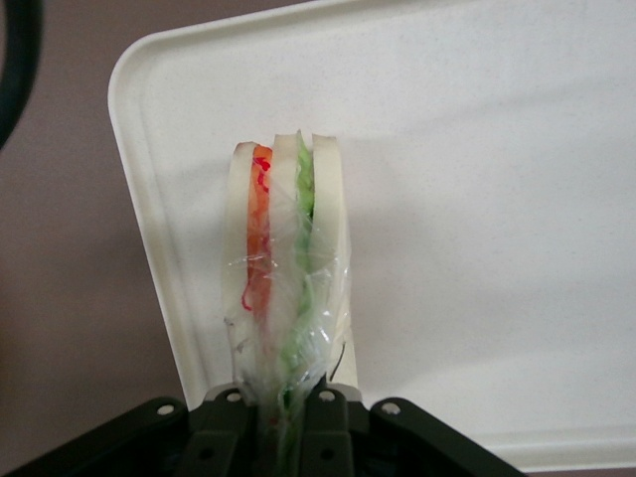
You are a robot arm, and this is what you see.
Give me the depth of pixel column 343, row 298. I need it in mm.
Roughly 147 mm.

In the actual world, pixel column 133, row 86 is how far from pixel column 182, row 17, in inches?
The distance is about 1.7 in.

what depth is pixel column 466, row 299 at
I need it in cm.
It's roughly 21.3 cm from the lens.

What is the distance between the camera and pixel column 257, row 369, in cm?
Looks like 11.9 cm.

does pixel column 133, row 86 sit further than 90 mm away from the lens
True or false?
True

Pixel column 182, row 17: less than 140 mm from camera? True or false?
False

